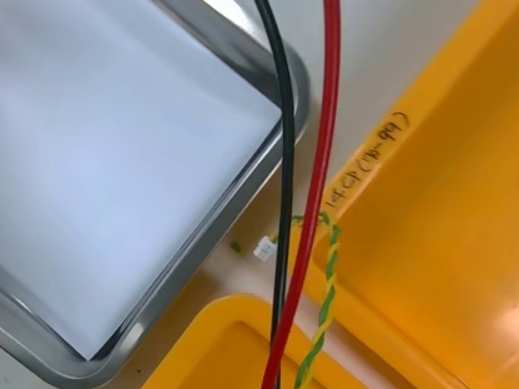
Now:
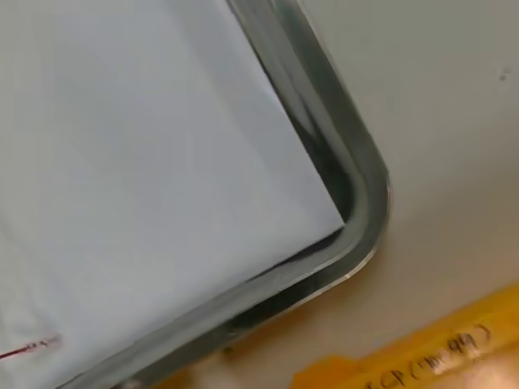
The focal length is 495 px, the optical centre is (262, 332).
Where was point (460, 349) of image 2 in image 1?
[390, 136]
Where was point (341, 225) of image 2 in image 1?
[281, 113]
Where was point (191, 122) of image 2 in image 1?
[149, 87]
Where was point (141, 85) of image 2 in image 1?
[106, 76]
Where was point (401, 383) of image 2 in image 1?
[357, 180]
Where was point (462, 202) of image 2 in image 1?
[367, 64]
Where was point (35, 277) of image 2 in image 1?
[76, 246]
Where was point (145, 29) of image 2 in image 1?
[96, 36]
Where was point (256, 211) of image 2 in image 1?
[218, 131]
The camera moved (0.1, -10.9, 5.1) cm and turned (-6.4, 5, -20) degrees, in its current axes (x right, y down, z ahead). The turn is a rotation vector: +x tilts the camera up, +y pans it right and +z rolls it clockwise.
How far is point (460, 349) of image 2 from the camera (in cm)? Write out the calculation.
In image 1: (390, 136)
Lens distortion: small
With the camera's turn undone = (390, 136) rotated by (6.4, -5, 20) degrees = (420, 126)
Parallax in y = 126 − 349 = -223 px
Pixels from centre = 126 − 332 = -206 px
Depth = (focal length × move down − pixels from centre × move ahead) ÷ parallax = (495 × (-10.9) − (-206) × 5.1) ÷ (-223) = (-5395.5 − (-1050.6)) ÷ (-223) = -4344.9 ÷ (-223) = 19.5 cm
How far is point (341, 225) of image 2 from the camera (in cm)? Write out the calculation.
In image 1: (281, 113)
Lens distortion: small
With the camera's turn undone = (281, 113) rotated by (6.4, -5, 20) degrees = (326, 60)
Parallax in y = 60 − 225 = -165 px
Pixels from centre = 60 − 332 = -272 px
Depth = (focal length × move down − pixels from centre × move ahead) ÷ parallax = (495 × (-10.9) − (-272) × 5.1) ÷ (-165) = (-5395.5 − (-1387.2)) ÷ (-165) = -4008.3 ÷ (-165) = 24.3 cm
